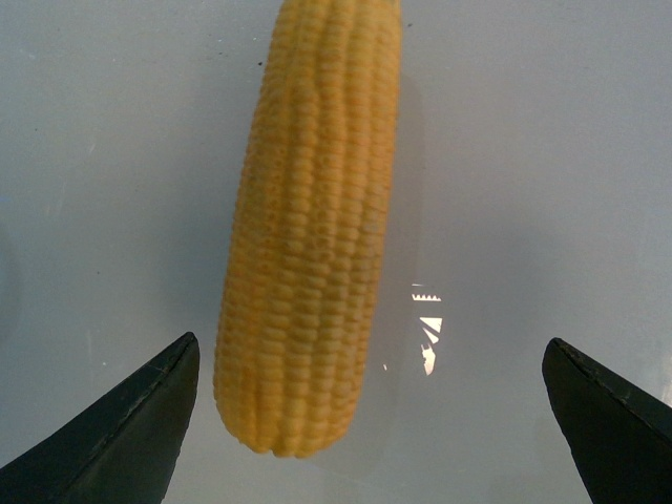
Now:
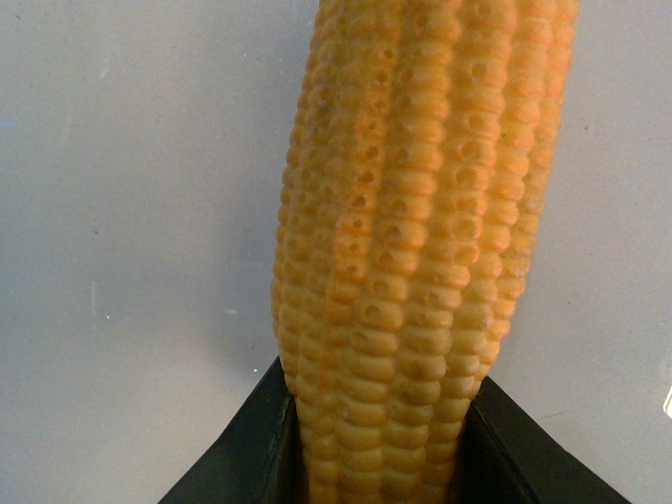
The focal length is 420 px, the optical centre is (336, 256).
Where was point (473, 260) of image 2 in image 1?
[330, 259]
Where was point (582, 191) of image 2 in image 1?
[441, 212]
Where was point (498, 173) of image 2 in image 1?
[340, 212]
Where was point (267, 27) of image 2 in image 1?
[220, 125]
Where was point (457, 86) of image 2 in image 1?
[312, 169]
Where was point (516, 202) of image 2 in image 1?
[353, 226]
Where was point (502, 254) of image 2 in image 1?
[351, 257]
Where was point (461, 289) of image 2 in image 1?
[328, 276]
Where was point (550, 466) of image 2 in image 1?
on the gripper
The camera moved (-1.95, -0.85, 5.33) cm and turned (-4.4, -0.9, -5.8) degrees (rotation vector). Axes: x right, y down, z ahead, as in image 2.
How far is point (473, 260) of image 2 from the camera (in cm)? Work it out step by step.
Match in image 1: (330, 259)
Lens distortion: small
With the camera's turn undone = (330, 259) rotated by (4.4, 0.9, 5.8) degrees = (338, 226)
Shift in x = 338 - 473 = -135 px
Pixels from centre = 338 - 336 = 2 px
Depth = (focal length × move right - pixels from centre × move ahead) / shift = (420 × (-1.95) - 2 × 5.33) / (-135) = (-819 - 10.66) / (-135) = -829.66 / (-135) = 6.1 cm
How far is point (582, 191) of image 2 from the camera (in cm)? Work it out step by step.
Match in image 1: (441, 212)
Lens distortion: small
With the camera's turn undone = (441, 212) rotated by (4.4, 0.9, 5.8) degrees = (455, 190)
Shift in x = 455 - 582 = -127 px
Pixels from centre = 455 - 336 = 119 px
Depth = (focal length × move right - pixels from centre × move ahead) / shift = (420 × (-1.95) - 119 × 5.33) / (-127) = (-819 - 634.27) / (-127) = -1453.27 / (-127) = 11.4 cm
